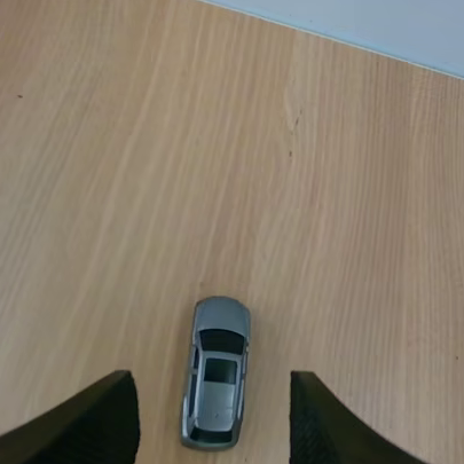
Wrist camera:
The photo places the car at a depth of 0.188 meters.
Measured across, the car comes to 0.025 meters.
The length of the car is about 0.067 meters.
